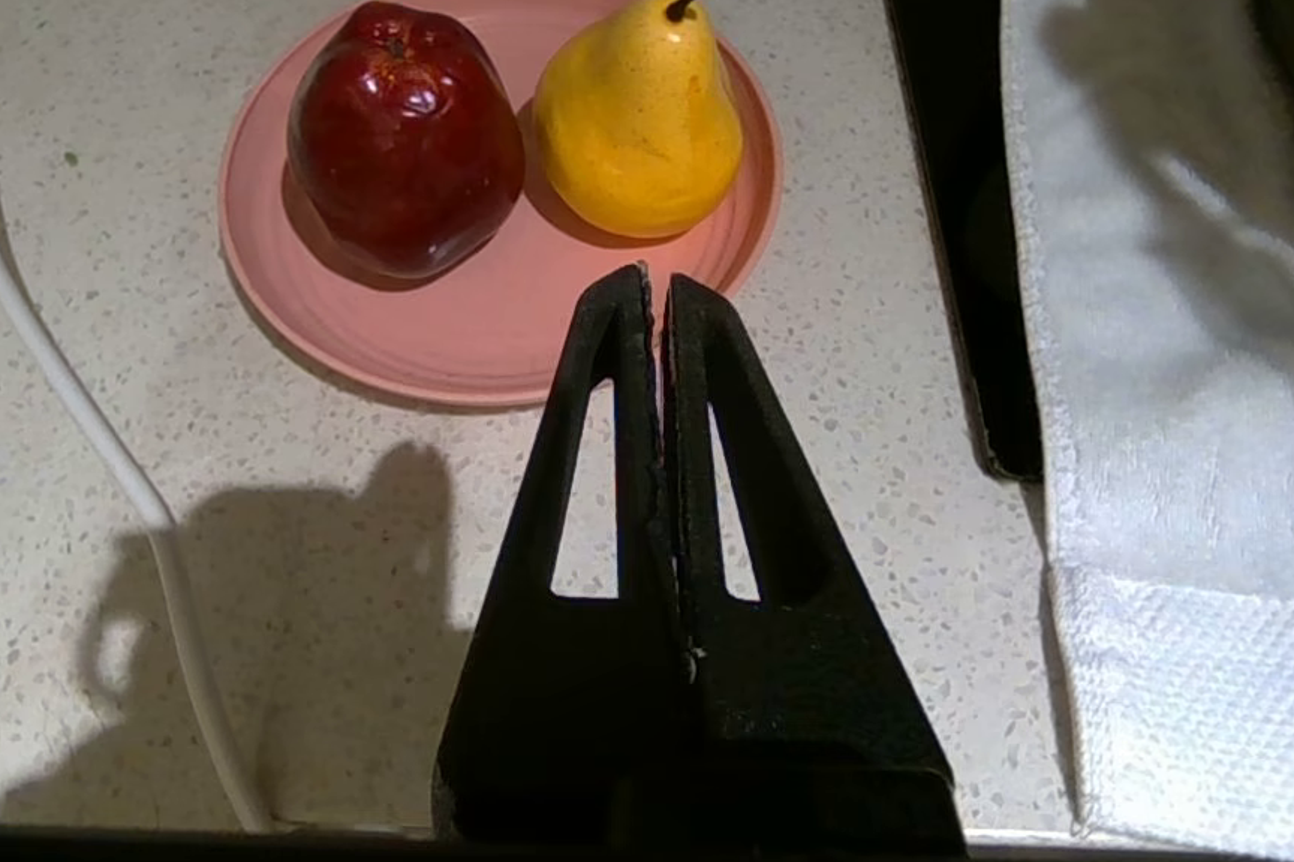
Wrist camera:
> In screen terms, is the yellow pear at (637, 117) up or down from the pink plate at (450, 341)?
up
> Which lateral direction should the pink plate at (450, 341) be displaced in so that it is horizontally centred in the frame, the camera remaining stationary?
right
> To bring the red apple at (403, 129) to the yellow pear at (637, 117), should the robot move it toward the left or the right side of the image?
right
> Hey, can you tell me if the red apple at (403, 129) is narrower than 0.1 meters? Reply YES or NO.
YES
